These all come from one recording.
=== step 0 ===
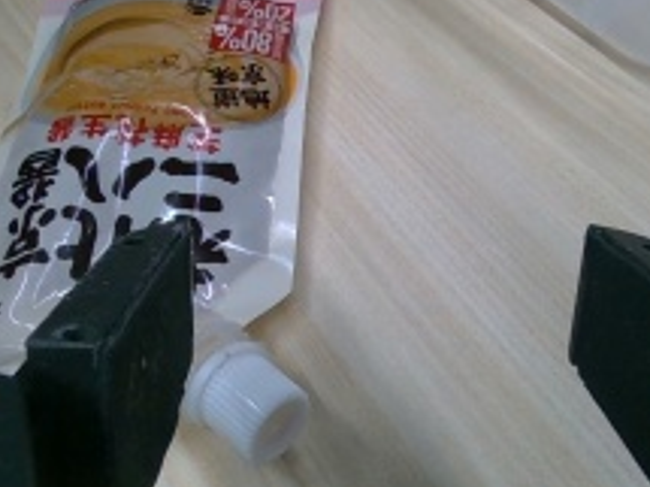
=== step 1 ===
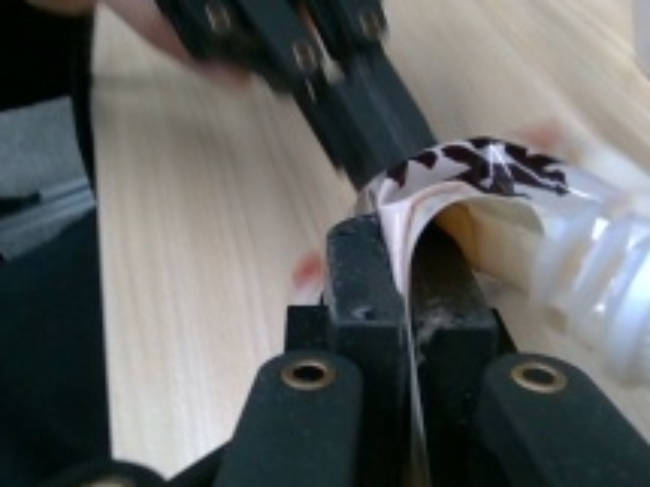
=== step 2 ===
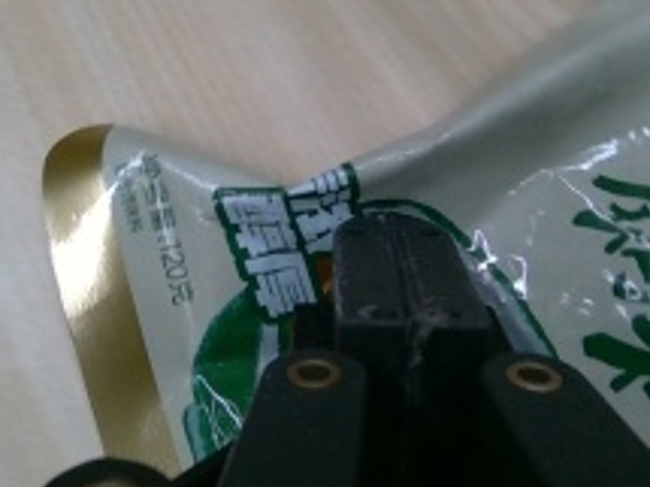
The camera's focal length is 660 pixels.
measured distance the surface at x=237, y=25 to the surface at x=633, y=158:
3 inches
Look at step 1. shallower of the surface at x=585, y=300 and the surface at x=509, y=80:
The surface at x=585, y=300
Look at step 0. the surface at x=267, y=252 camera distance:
7 inches
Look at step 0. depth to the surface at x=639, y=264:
3 inches
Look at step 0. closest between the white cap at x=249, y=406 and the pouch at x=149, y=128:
The white cap
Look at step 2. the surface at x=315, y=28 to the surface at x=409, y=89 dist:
1 inch
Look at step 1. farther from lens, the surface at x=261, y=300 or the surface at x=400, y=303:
The surface at x=261, y=300
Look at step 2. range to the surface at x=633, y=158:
4 inches
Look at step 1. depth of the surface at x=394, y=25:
12 inches
